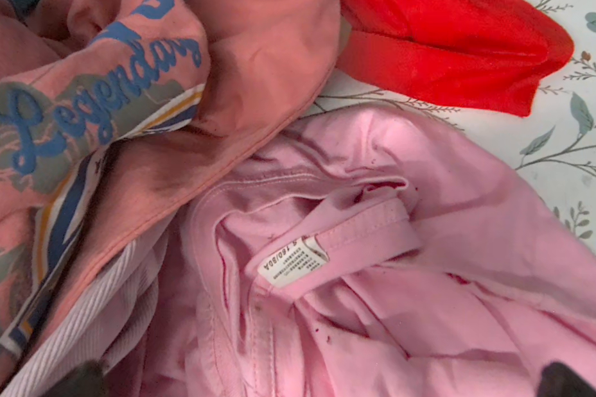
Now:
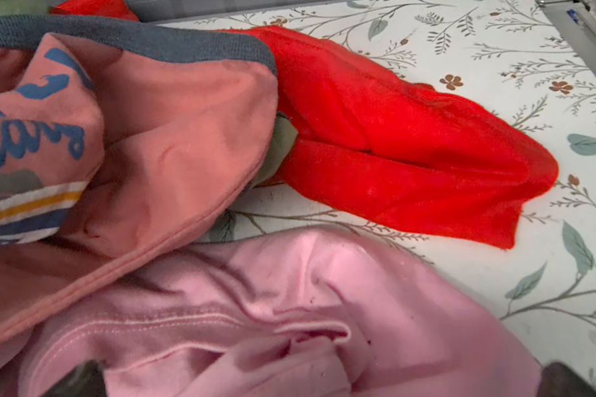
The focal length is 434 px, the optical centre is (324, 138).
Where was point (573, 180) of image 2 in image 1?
[586, 56]
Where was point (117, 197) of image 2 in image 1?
[217, 90]
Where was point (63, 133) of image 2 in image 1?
[186, 47]
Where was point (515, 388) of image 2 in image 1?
[522, 215]
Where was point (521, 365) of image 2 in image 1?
[528, 200]
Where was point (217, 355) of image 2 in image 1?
[318, 200]
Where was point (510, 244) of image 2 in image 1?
[527, 112]
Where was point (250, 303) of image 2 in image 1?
[326, 165]
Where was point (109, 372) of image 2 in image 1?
[243, 214]
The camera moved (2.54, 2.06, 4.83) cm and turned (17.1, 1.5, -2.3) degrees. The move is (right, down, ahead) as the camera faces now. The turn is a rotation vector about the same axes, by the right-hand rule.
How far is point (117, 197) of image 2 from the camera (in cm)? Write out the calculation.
In image 1: (217, 90)
Lens distortion: small
Corrected for the turn = (217, 90) rotated by (-17.1, -1.5, 2.3) degrees = (203, 216)
Parallax in x = 203 − 117 = 86 px
Pixels from centre = 203 − 324 = -121 px
Depth = (focal length × move right − pixels from centre × move ahead) ÷ parallax = (434 × 2.54 − (-121) × 4.83) ÷ 86 = (1102.36 − (-584.43)) ÷ 86 = 1686.79 ÷ 86 = 19.6 cm
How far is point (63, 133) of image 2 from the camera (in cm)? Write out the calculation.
In image 1: (186, 47)
Lens distortion: small, but non-square pixels can throw off triangulation
Depth by eye ≈ 15.9 cm
